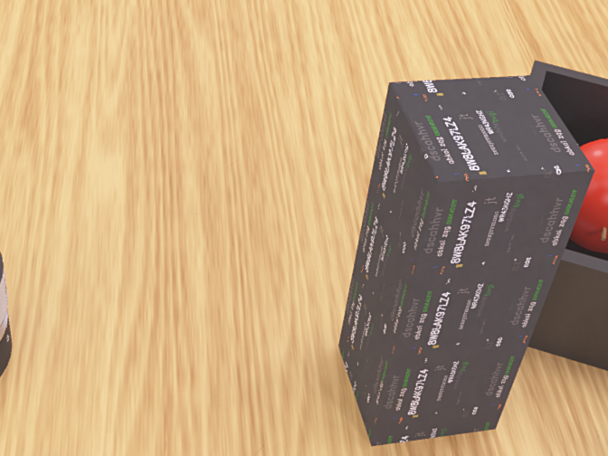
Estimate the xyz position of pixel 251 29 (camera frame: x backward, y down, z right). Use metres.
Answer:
(-0.854, -0.166, -0.044)

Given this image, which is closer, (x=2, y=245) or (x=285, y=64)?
(x=2, y=245)

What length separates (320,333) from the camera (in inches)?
24.18

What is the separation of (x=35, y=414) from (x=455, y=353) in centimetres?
22.7

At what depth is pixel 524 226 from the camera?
46.1cm

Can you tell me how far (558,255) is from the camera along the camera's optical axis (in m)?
0.481

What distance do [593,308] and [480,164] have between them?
18.9cm

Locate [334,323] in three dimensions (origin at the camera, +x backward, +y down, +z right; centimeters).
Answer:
(-62.1, 5.8, 1.8)

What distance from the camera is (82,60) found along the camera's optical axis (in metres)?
0.796

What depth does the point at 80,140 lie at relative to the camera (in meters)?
0.724

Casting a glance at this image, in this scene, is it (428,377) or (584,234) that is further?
(584,234)

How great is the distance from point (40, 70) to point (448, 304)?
42.9cm

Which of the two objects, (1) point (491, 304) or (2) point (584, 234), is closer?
(1) point (491, 304)

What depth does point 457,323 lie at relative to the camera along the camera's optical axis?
0.499 metres

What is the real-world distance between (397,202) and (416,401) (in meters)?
0.118

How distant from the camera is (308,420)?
566 millimetres

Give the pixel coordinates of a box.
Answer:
(456,251)

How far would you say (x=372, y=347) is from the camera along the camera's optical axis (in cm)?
54.0
